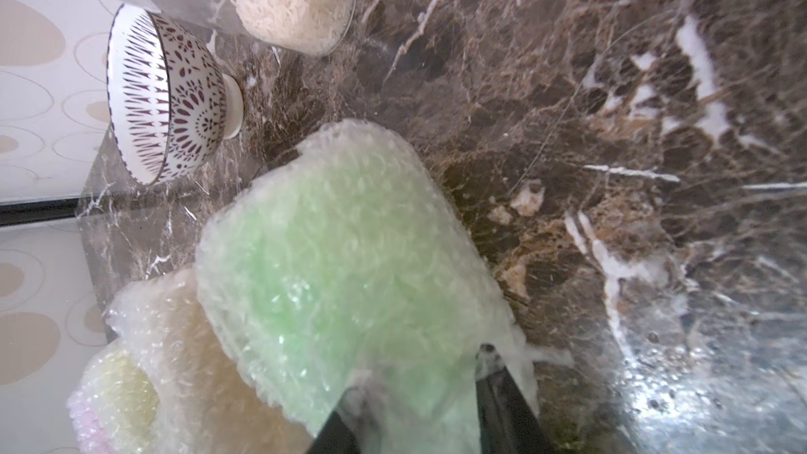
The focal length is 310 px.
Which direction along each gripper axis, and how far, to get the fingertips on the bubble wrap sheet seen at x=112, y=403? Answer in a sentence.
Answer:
Move the gripper 9.2 in to the left, 5.6 in down and 2.7 in forward.
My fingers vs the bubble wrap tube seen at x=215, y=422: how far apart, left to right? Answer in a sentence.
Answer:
I'd say 4.2 in to the left.
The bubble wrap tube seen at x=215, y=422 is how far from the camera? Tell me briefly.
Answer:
Roughly 5.9 in.
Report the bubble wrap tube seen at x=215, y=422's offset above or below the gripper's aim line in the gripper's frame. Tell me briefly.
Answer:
Approximately 2.9 in down.
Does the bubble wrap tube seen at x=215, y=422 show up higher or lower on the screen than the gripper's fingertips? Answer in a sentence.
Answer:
The bubble wrap tube seen at x=215, y=422 is lower in the photo.
